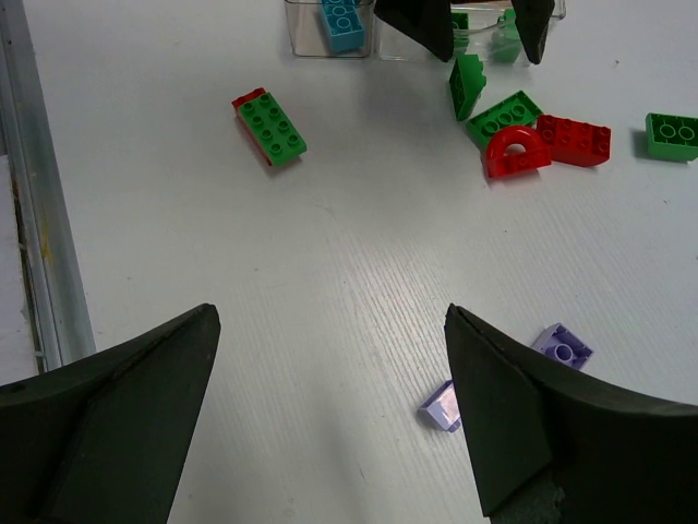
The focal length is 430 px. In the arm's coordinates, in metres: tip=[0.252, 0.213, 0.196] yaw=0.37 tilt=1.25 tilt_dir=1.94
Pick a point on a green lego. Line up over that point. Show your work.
Green lego: at (672, 135)
Spot straight below the gripper: (333, 377)
Gap right in the image ≈ 0.288 m
Gap up in the image ≈ 0.204 m
Image right, in the arm's axes = (cos(yaw), sin(yaw)) = (cos(0.37), sin(0.37)) = (0.932, 0.362)
Image up, in the arm's axes = (-sin(yaw), cos(yaw)) = (-0.362, 0.932)
Move = gap right * image right + gap up * image up = 0.288 * (0.932, 0.362) + 0.204 * (-0.362, 0.932) = (0.195, 0.294) m
Target = tip + move = (0.252, 0.213) + (0.195, 0.294) = (0.447, 0.507) m
Length of the move = sqrt(0.195^2 + 0.294^2) = 0.353 m
Already lined up (within 0.02 m)? 0.353 >= 0.02, so no
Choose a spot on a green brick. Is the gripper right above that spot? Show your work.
Green brick: at (466, 82)
Spot straight below the gripper: (333, 377)
Gap right in the image ≈ 0.110 m
Gap up in the image ≈ 0.247 m
Image right, in the arm's axes = (cos(yaw), sin(yaw)) = (cos(0.37), sin(0.37)) = (0.932, 0.362)
Image up, in the arm's axes = (-sin(yaw), cos(yaw)) = (-0.362, 0.932)
Move = gap right * image right + gap up * image up = 0.110 * (0.932, 0.362) + 0.247 * (-0.362, 0.932) = (0.013, 0.270) m
Target = tip + move = (0.252, 0.213) + (0.013, 0.270) = (0.265, 0.483) m
Length of the move = sqrt(0.013^2 + 0.270^2) = 0.270 m
Lined up (within 0.02 m)? 0.270 >= 0.02, so no
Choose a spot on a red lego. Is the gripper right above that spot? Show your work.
Red lego: at (580, 144)
Spot straight below the gripper: (333, 377)
Gap right in the image ≈ 0.205 m
Gap up in the image ≈ 0.191 m
Image right, in the arm's axes = (cos(yaw), sin(yaw)) = (cos(0.37), sin(0.37)) = (0.932, 0.362)
Image up, in the arm's axes = (-sin(yaw), cos(yaw)) = (-0.362, 0.932)
Move = gap right * image right + gap up * image up = 0.205 * (0.932, 0.362) + 0.191 * (-0.362, 0.932) = (0.122, 0.252) m
Target = tip + move = (0.252, 0.213) + (0.122, 0.252) = (0.374, 0.465) m
Length of the move = sqrt(0.122^2 + 0.252^2) = 0.280 m
Lined up (within 0.02 m)? 0.280 >= 0.02, so no
